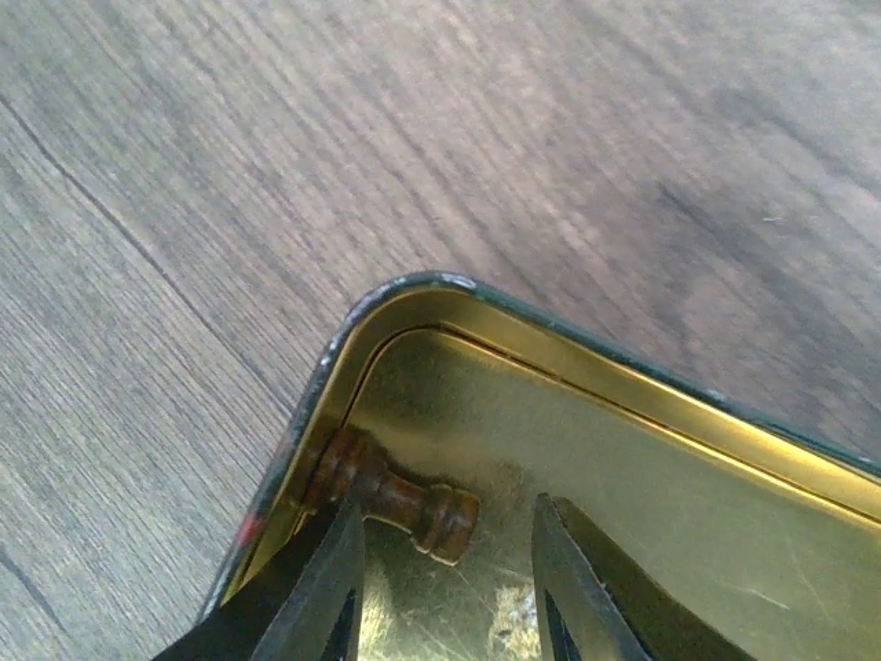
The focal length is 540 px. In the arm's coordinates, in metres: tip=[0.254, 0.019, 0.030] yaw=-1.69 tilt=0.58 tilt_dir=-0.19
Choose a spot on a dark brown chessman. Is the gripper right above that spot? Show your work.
Dark brown chessman: pixel (438, 515)
Spot straight below the gripper: (445, 516)
Offset right in the picture ≈ -0.001 m
Offset up in the picture ≈ 0.000 m
Picture right, in the arm's axes = (cos(yaw), sin(yaw)) = (cos(-1.69), sin(-1.69)) = (-0.119, -0.993)
Picture up, in the arm's axes = (-sin(yaw), cos(yaw)) = (0.993, -0.119)
Move = offset right · picture right + offset up · picture up = -0.001 · (-0.119, -0.993) + 0.000 · (0.993, -0.119) = (0.000, 0.001) m
Goal = tip + move = (0.254, 0.019) + (0.000, 0.001) = (0.254, 0.020) m
Length of the move = √(0.000² + 0.001²) = 0.001 m
Lined up (within 0.02 m)? 0.001 < 0.02, so yes
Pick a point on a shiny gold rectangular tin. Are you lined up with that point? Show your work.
Shiny gold rectangular tin: pixel (490, 398)
Spot straight below the gripper: (445, 516)
Offset right in the picture ≈ 0.010 m
Offset up in the picture ≈ 0.024 m
Picture right, in the arm's axes = (cos(yaw), sin(yaw)) = (cos(-1.69), sin(-1.69)) = (-0.119, -0.993)
Picture up, in the arm's axes = (-sin(yaw), cos(yaw)) = (0.993, -0.119)
Move = offset right · picture right + offset up · picture up = 0.010 · (-0.119, -0.993) + 0.024 · (0.993, -0.119) = (0.023, -0.013) m
Goal = tip + move = (0.254, 0.019) + (0.023, -0.013) = (0.277, 0.006) m
Length of the move = √(0.023² + (-0.013)²) = 0.026 m
Lined up (within 0.02 m)? 0.026 ≥ 0.02, so no
